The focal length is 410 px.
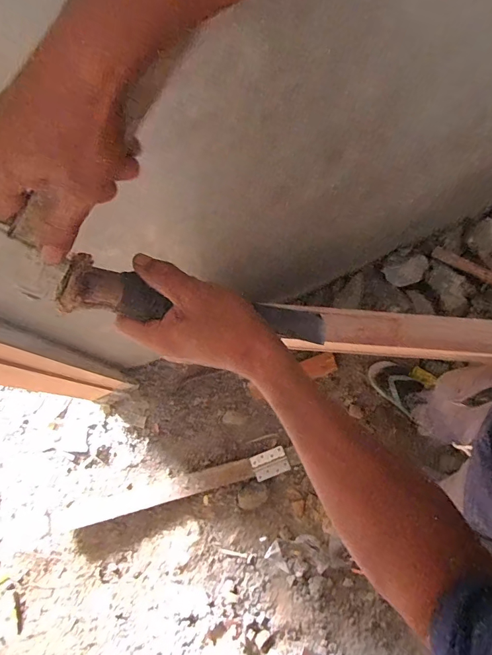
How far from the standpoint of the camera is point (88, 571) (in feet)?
3.87

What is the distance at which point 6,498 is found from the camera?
1239mm

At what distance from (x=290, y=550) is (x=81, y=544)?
604 millimetres

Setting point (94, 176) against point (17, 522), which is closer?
point (94, 176)

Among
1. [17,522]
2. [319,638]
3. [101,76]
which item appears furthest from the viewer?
[17,522]

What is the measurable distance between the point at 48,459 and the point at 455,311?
1.36 meters

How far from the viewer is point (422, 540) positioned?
28.0 centimetres

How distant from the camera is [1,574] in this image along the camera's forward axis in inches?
46.76

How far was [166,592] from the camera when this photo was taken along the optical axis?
115.1cm

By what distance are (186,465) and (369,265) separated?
33.50 inches

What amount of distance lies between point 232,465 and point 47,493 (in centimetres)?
56.3

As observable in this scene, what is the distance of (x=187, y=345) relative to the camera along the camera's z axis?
32.9 centimetres

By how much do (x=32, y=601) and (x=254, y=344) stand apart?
128.7 centimetres

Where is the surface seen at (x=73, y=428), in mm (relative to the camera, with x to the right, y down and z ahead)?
(-530, 310, 1271)

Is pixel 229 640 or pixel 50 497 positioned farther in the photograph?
pixel 50 497

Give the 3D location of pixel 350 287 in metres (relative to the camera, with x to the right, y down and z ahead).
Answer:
(0.334, -0.128, 1.325)

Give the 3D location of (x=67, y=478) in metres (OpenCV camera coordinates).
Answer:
(-0.544, 0.459, 1.255)

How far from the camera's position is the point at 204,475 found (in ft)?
4.03

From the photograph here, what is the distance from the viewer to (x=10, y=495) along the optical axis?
4.073 feet

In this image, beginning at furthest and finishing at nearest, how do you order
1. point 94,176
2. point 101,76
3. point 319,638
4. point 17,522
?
point 17,522, point 319,638, point 94,176, point 101,76

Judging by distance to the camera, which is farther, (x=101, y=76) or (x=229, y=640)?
(x=229, y=640)

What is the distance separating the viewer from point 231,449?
1.26 metres

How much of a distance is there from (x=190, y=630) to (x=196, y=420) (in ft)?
1.82
